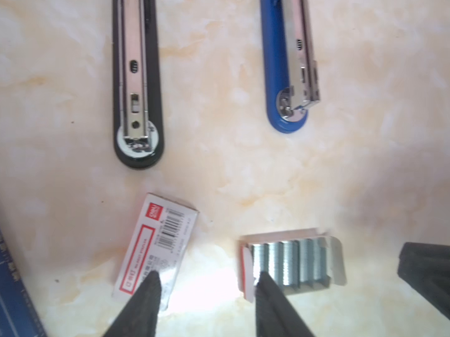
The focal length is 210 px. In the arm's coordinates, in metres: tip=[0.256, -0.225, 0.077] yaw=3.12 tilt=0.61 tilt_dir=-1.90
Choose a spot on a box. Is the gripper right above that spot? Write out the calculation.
Box: pixel (166, 222)
Going straight down, the gripper lands at: (188, 248)
Gap right in the image: about -0.016 m
Gap up in the image: about 0.019 m
Image right, in the arm's axes = (cos(yaw), sin(yaw)) = (cos(3.12), sin(3.12)) = (-1.000, 0.022)
Image up, in the arm's axes = (-sin(yaw), cos(yaw)) = (-0.022, -1.000)
Move = gap right * image right + gap up * image up = -0.016 * (-1.000, 0.022) + 0.019 * (-0.022, -1.000) = (0.016, -0.019) m
Goal = tip + move = (0.256, -0.225) + (0.016, -0.019) = (0.272, -0.244) m
Distance to move = sqrt(0.016^2 + (-0.019)^2) = 0.025 m
Lined up (within 0.02 m)? 0.025 >= 0.02, so no
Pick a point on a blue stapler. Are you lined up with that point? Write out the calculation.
Blue stapler: pixel (290, 65)
Going straight down, the gripper lands at: (188, 248)
Gap right in the image: about 0.082 m
Gap up in the image: about 0.134 m
Image right, in the arm's axes = (cos(yaw), sin(yaw)) = (cos(3.12), sin(3.12)) = (-1.000, 0.022)
Image up, in the arm's axes = (-sin(yaw), cos(yaw)) = (-0.022, -1.000)
Move = gap right * image right + gap up * image up = 0.082 * (-1.000, 0.022) + 0.134 * (-0.022, -1.000) = (-0.085, -0.132) m
Goal = tip + move = (0.256, -0.225) + (-0.085, -0.132) = (0.171, -0.357) m
Distance to move = sqrt((-0.085)^2 + (-0.132)^2) = 0.157 m
Lined up (within 0.02 m)? 0.157 >= 0.02, so no
